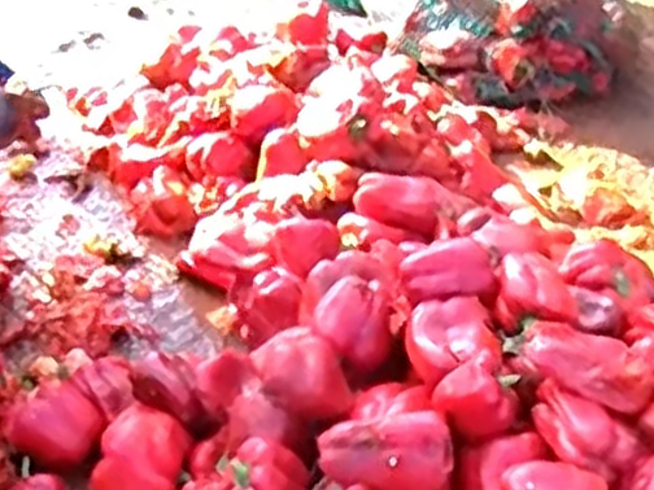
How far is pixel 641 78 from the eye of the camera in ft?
4.243

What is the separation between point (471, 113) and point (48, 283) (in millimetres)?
535

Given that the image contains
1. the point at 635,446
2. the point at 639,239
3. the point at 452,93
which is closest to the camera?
the point at 635,446

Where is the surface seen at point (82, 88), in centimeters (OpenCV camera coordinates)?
(-30.5, -19.5, 121.1)

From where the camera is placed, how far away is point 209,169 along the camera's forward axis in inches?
41.94

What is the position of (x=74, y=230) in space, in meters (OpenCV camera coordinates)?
(-0.277, -0.016, 1.072)

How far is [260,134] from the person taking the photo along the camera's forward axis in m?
1.056

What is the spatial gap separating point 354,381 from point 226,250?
8.60 inches

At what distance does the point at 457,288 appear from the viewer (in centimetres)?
75.6

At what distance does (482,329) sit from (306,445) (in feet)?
0.530

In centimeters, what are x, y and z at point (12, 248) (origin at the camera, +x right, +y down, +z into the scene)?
(-32.9, 0.3, 102.1)

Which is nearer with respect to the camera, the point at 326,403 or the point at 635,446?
the point at 635,446

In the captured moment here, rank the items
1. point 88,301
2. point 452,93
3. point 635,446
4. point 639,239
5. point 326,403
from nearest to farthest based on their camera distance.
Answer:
point 635,446 → point 326,403 → point 88,301 → point 639,239 → point 452,93

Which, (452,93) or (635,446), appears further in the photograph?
(452,93)

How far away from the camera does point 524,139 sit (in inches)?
47.85

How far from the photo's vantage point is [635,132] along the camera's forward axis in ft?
4.068

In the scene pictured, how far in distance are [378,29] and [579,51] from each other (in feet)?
0.856

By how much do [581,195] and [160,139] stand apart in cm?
49.7

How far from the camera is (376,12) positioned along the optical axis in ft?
4.225

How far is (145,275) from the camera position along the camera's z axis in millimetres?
1036

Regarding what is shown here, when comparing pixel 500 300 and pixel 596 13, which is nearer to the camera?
pixel 500 300

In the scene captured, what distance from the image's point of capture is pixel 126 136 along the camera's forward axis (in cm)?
110.9

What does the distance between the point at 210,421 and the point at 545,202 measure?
0.499 m
